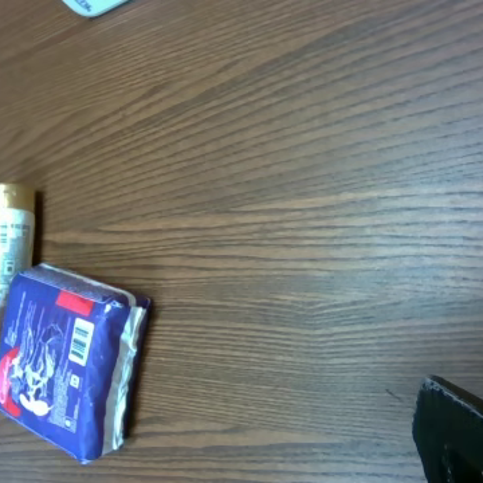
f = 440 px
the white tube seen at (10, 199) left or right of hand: Left
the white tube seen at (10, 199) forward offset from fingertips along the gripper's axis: 31.7 cm
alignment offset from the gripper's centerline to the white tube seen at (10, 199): 18.3 cm to the left and 6.5 cm down
